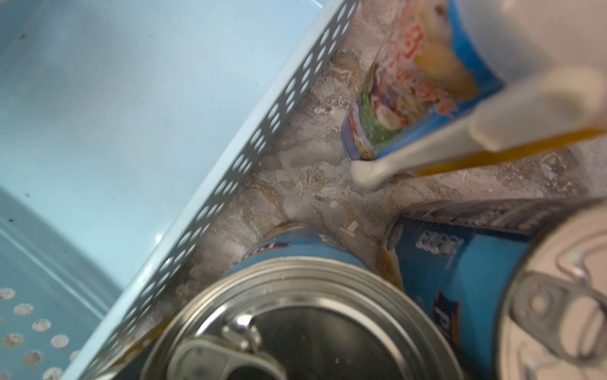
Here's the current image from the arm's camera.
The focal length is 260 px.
Ranking the dark blue tin at (585, 303) and the spot at pixel (173, 248) by depth, the farther comes out as the spot at pixel (173, 248).
The camera sees the blue-labelled soup can at (300, 343) at a depth of 2.5 in.
Seen from the camera, the spot at pixel (168, 126) lies at a depth of 7.1 in.
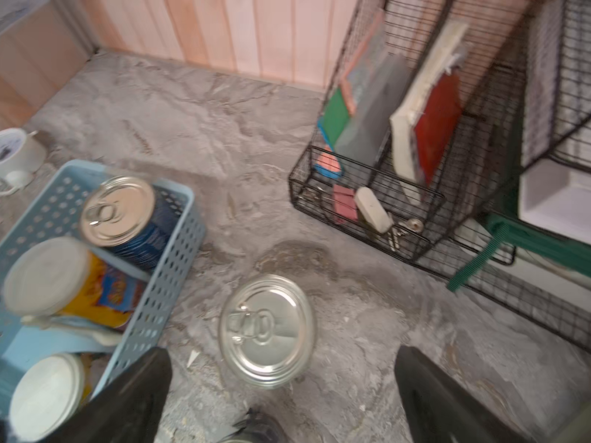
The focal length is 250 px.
Ranking the spot at pixel (307, 142) and the pull-tab tin at (121, 214) by depth, the farther comes out as the spot at pixel (307, 142).
The camera sees the shallow plastic basket at (167, 268) at a depth of 11.4 in.
Seen from the camera, the spot at pixel (241, 77) lies at a depth of 22.0 in.
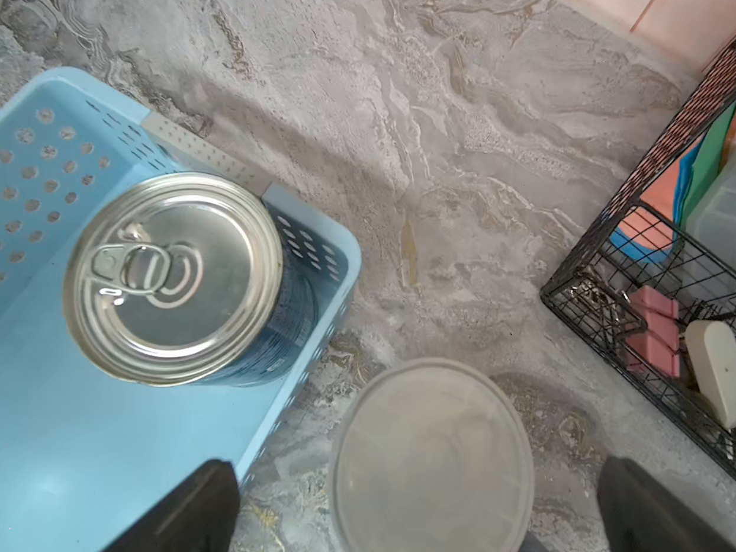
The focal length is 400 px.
Ranking the slim white-lidded can at (434, 481) and the spot at pixel (64, 515) by depth, the farther comes out as the spot at pixel (64, 515).
The camera sees the spot at pixel (381, 384) at a depth of 5.4 in.
Seen from the camera, the spot at pixel (609, 404) lies at a depth of 10.3 in.
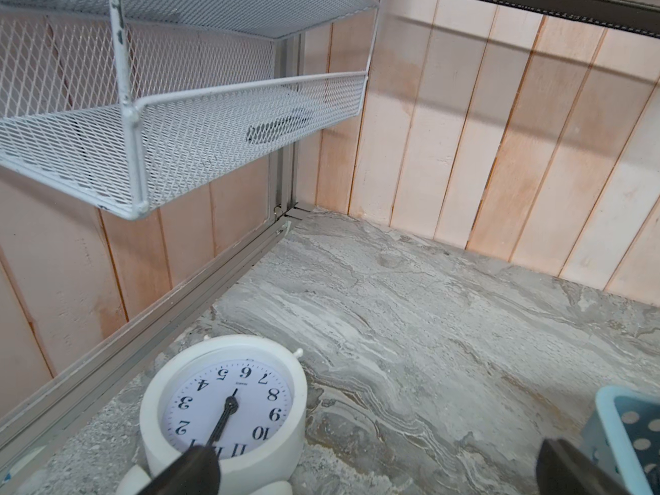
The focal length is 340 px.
Ranking the spot at pixel (461, 230) and the white clock at (216, 404) by depth, the farther comes out as the spot at pixel (461, 230).
The camera sees the spot at pixel (16, 423) at a depth of 10.2 in.
Seen from the camera, the spot at pixel (546, 69) lies at a depth of 14.1 in.
